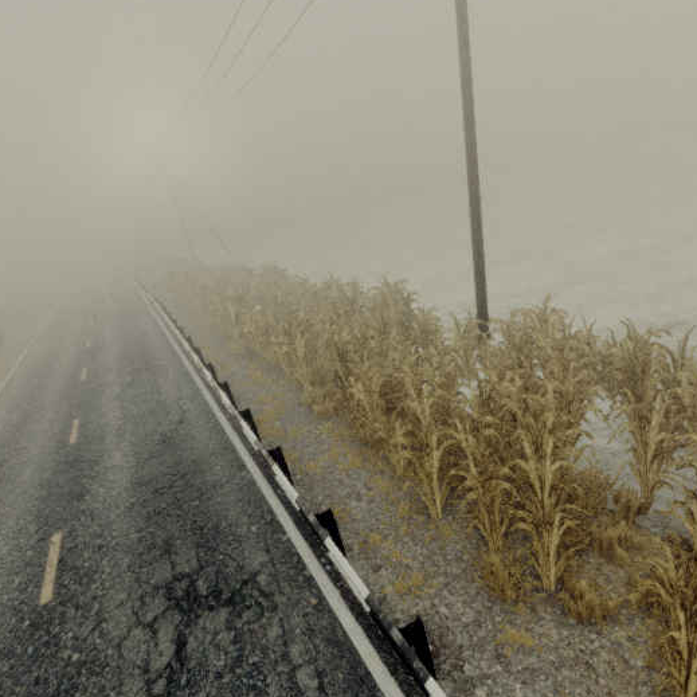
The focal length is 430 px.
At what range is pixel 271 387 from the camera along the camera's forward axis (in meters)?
12.5

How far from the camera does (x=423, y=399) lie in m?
7.53

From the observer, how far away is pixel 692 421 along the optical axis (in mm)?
6876

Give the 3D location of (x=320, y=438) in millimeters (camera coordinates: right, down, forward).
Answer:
(-629, 1955, 9434)

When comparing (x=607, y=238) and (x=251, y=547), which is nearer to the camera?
(x=251, y=547)

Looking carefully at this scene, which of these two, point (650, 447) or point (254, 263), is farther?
point (254, 263)

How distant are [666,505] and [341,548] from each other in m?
4.70

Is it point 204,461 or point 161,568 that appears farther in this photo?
point 204,461

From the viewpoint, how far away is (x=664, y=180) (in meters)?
29.7

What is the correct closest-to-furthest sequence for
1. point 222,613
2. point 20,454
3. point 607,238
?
1. point 222,613
2. point 20,454
3. point 607,238

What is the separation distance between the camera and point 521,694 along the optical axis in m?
4.42

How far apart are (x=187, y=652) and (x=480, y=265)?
928cm

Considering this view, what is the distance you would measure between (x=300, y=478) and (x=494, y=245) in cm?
2065

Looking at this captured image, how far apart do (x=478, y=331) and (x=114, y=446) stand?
9.41 metres

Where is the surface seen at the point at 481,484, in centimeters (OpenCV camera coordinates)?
(166, 170, 549)

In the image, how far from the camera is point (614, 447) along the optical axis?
761 cm

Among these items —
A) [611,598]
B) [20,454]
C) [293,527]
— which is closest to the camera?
[611,598]

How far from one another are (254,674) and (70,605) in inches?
134

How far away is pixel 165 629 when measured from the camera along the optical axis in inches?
224

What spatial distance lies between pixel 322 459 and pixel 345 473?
708 mm
